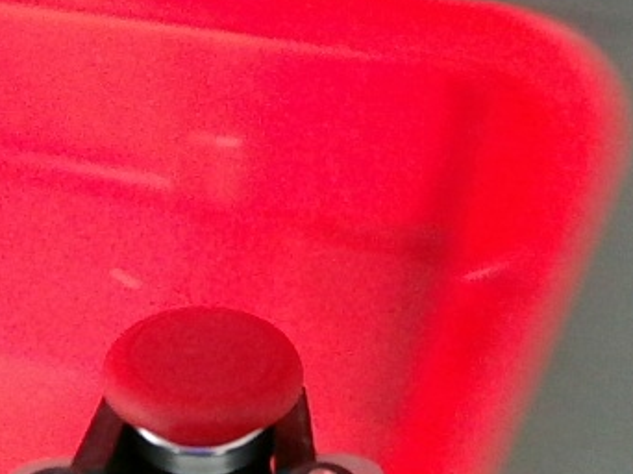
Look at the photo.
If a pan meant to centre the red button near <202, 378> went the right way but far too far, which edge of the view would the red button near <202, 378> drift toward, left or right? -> right
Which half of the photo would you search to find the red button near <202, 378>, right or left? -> left
